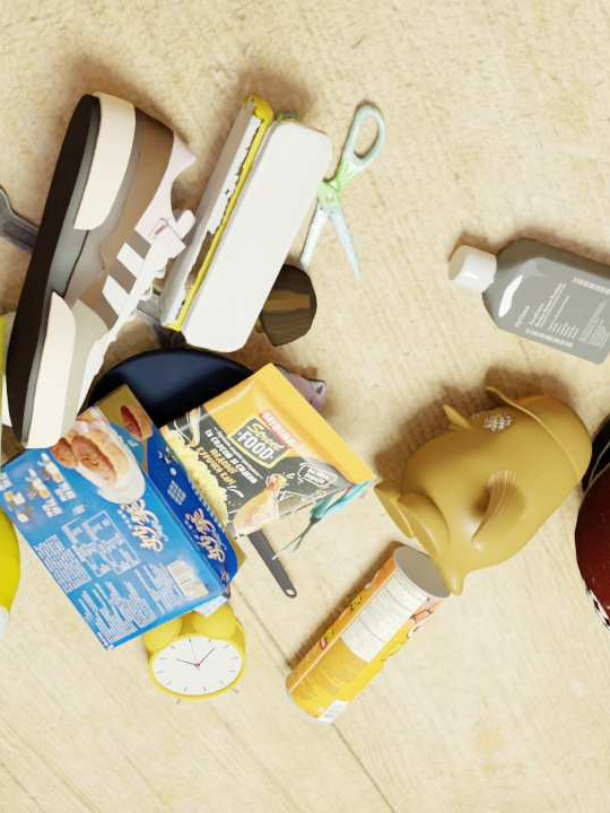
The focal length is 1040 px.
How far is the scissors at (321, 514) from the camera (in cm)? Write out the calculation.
Opposite edges: (274, 557), (367, 480)
Physical span across the line of sight ≈ 12.0 cm
Span in pixels = √((367 - 274)² + (557 - 480)²) = 121 px
Distance from the camera = focal length × physical span / span in pixels = 1040 × 12.0 / 121 = 103.1 cm
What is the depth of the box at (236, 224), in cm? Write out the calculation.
Opposite edges: (293, 120), (192, 347)
Physical span across the line of sight ≈ 21.1 cm
Span in pixels = √((293 - 192)² + (347 - 120)²) = 248 px
Distance from the camera = focal length × physical span / span in pixels = 1040 × 21.1 / 248 = 88.5 cm
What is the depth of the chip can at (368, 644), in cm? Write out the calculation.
Opposite edges: (432, 560), (296, 706)
Physical span across the line of sight ≈ 22.2 cm
Span in pixels = √((432 - 296)² + (706 - 560)²) = 200 px
Distance from the camera = focal length × physical span / span in pixels = 1040 × 22.2 / 200 = 115.4 cm
